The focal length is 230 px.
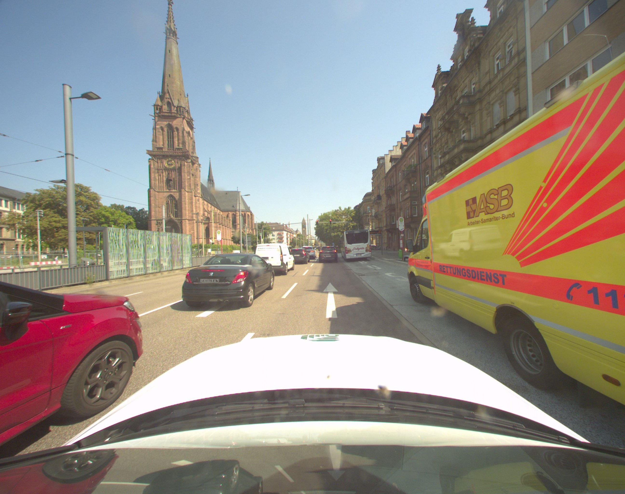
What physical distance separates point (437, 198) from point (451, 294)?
169 cm

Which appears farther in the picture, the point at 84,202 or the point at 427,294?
the point at 84,202

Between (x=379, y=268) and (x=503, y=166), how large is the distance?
41.1 ft

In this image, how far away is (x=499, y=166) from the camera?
8.60 ft

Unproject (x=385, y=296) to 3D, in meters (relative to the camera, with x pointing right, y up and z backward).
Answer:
(2.07, -1.52, -7.05)

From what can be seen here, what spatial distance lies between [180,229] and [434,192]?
82.9m

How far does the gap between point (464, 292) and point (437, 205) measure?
1.57 meters

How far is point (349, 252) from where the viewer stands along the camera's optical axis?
74.0ft

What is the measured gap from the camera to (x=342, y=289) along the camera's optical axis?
28.2 ft

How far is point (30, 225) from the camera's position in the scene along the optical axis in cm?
4941

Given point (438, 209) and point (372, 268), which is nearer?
point (438, 209)

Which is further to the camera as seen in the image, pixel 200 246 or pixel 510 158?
pixel 200 246

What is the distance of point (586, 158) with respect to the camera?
1687mm

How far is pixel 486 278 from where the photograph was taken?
9.72ft

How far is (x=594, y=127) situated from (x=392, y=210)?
145 feet

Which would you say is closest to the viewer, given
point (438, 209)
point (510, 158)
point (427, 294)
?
point (510, 158)

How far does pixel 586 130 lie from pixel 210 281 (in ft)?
21.2

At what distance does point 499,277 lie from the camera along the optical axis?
106 inches

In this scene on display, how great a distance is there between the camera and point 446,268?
13.3 ft

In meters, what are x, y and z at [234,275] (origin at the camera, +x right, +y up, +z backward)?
(-2.05, -0.73, -5.87)

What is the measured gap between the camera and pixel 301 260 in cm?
2103

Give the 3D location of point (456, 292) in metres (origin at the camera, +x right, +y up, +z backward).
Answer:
(2.28, -0.76, -3.82)

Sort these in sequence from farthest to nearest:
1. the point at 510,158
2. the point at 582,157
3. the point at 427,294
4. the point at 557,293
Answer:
the point at 427,294 > the point at 510,158 > the point at 557,293 > the point at 582,157
